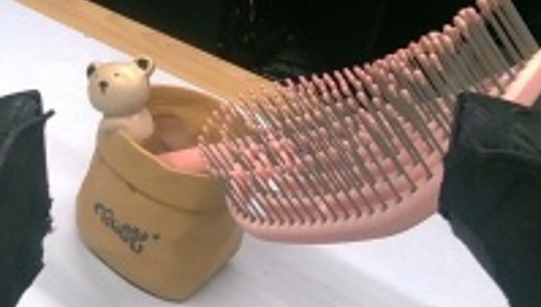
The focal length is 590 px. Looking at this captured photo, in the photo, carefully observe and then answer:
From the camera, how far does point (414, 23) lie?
5.414 ft

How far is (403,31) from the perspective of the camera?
65.90 inches

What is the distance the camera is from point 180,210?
25.2cm

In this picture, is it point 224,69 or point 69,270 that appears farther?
point 224,69

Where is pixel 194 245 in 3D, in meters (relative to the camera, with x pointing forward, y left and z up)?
(0.266, 0.034, -0.041)

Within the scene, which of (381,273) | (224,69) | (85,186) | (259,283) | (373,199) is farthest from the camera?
(224,69)

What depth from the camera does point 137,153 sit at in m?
0.248

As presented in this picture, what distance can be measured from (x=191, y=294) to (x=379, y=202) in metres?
0.163

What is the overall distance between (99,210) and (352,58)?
1.565 m

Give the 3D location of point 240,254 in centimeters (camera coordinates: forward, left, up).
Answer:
(32.4, 1.7, -5.3)

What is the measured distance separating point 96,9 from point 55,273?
1.277 ft

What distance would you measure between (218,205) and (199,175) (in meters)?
0.019

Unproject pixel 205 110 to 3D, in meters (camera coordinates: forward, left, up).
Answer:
(0.301, 0.034, 0.022)

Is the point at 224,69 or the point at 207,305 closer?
the point at 207,305

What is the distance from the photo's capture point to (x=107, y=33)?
21.67 inches

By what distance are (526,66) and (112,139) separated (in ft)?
0.566

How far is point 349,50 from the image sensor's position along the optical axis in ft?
5.837

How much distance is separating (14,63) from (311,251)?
0.875 feet

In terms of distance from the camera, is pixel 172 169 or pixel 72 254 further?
pixel 72 254

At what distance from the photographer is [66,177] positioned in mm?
339

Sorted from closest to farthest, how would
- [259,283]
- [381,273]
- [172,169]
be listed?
[172,169], [259,283], [381,273]

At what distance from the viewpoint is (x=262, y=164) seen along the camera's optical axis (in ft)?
0.647

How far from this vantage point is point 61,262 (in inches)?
11.28
